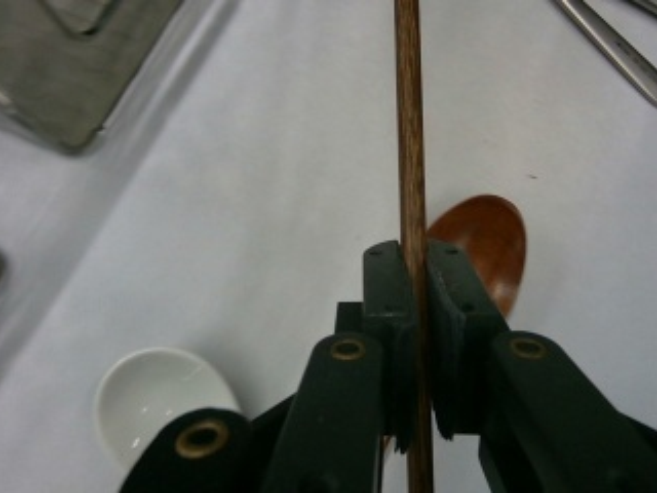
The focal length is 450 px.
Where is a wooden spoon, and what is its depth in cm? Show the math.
Position in the image: (481, 224)
Edges: (457, 206), (522, 274)
Size in the image = √((522 − 457)² + (274 − 206)²) = 94 px
Physical size ≈ 3.4 cm
Distance = focal length × physical size / size in the image = 450 × 3.4 / 94 = 16.3 cm
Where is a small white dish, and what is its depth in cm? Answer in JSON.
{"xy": [161, 385], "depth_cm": 15.1}
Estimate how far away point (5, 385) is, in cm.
16.0
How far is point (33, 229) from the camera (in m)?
0.176
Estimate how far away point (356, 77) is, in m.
0.199
